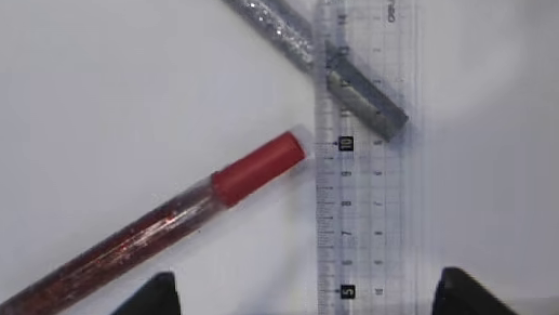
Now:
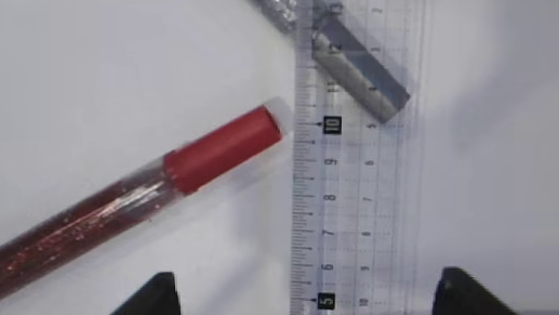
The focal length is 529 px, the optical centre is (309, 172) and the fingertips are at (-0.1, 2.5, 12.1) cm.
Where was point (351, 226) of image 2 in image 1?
[365, 226]
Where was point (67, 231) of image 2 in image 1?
[133, 240]
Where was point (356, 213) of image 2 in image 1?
[369, 216]
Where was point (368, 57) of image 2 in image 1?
[371, 88]
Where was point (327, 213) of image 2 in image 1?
[344, 217]
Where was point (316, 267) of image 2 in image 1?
[338, 263]
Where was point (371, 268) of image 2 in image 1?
[384, 263]
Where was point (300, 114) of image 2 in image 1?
[319, 136]
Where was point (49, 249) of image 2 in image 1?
[119, 256]
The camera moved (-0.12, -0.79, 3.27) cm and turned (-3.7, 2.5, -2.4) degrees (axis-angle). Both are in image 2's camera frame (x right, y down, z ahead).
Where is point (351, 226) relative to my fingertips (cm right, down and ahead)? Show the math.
In image 1: (365, 226)
Lens distortion: small
Corrected for the turn = (365, 226) rotated by (3.7, -2.5, 2.4) degrees = (340, 193)
Shift in y = 193 - 226 = -33 px
Pixels from centre = 193 - 172 = 21 px
Depth = (focal length * move down - pixels from centre * move ahead) / shift = (529 * (-0.79) - 21 * 3.27) / (-33) = (-417.91 - 68.67) / (-33) = -486.58 / (-33) = 14.7 cm
Right of the camera = (x - centre x) * depth / focal length = (351 - 309) * 14.7 / 529 = 1.2 cm
Down from the camera = (y - centre y) * depth / focal length = (226 - 172) * 14.7 / 529 = 1.5 cm
From the fingertips = (right, down, depth) - fingertips = (1.2, 1.5, 14.7) - (-0.1, 2.5, 12.1) = (1.3, -1.0, 2.6) cm
Between the fingers? no
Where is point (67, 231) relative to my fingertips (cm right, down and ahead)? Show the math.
In image 1: (133, 240)
Lens distortion: small
Corrected for the turn = (133, 240) rotated by (3.7, -2.5, 2.4) degrees = (106, 198)
Shift in x = 106 - 67 = 39 px
Pixels from centre = 106 - 309 = -203 px
Depth = (focal length * move right - pixels from centre * move ahead) / shift = (529 * (-0.12) - (-203) * 3.27) / 39 = (-63.48 - (-663.81)) / 39 = 600.33 / 39 = 15.4 cm
Right of the camera = (x - centre x) * depth / focal length = (67 - 309) * 15.4 / 529 = -7.0 cm
Down from the camera = (y - centre y) * depth / focal length = (231 - 172) * 15.4 / 529 = 1.7 cm
From the fingertips = (right, down, depth) - fingertips = (-7.0, 1.7, 15.4) - (-0.1, 2.5, 12.1) = (-6.9, -0.8, 3.3) cm
Between the fingers? no
